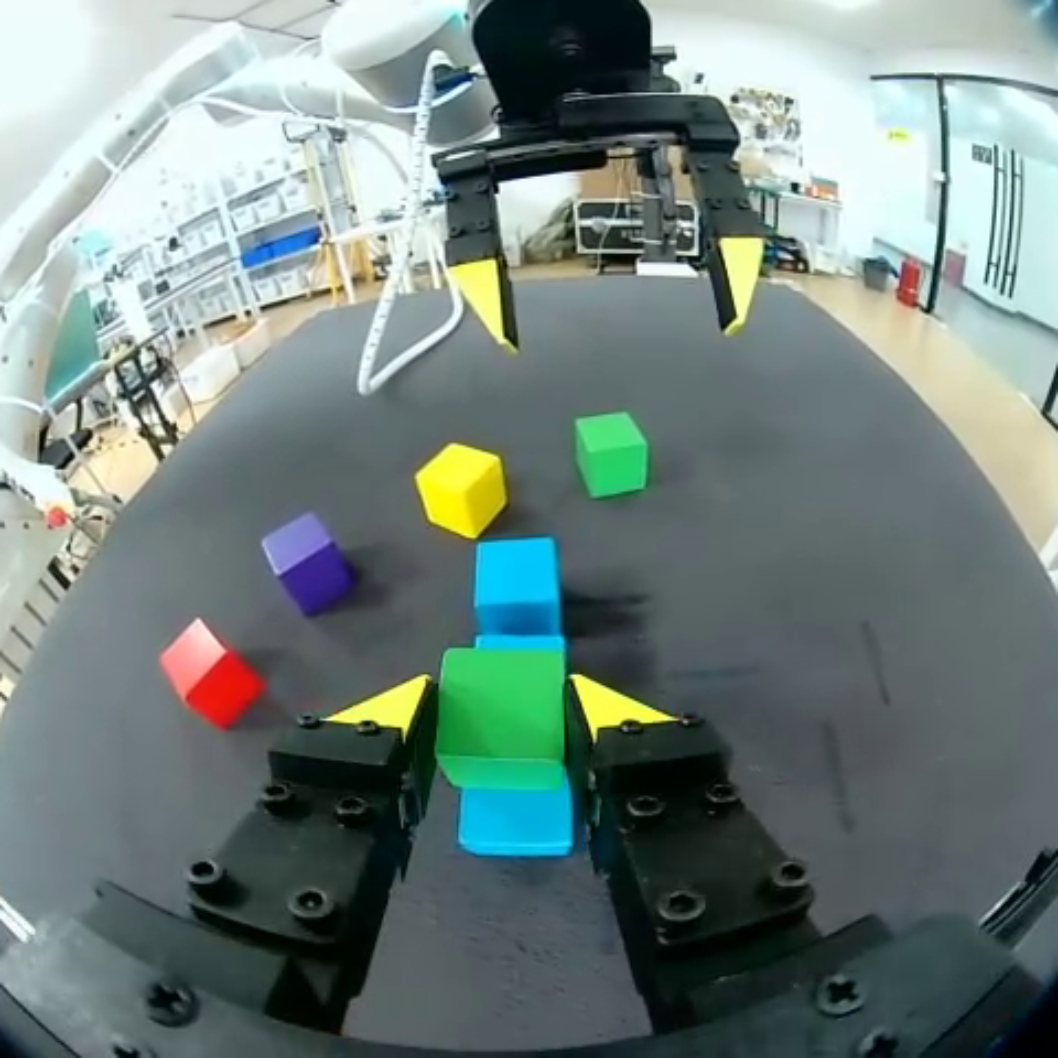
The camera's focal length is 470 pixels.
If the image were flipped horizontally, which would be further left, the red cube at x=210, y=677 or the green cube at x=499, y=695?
The green cube
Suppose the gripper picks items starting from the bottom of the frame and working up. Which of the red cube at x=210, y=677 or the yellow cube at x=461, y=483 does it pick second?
The yellow cube
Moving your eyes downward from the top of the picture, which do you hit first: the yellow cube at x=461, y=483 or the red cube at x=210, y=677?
The yellow cube
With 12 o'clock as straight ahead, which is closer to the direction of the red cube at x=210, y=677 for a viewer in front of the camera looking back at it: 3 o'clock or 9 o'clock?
3 o'clock
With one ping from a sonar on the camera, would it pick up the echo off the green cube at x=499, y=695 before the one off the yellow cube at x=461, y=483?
Yes
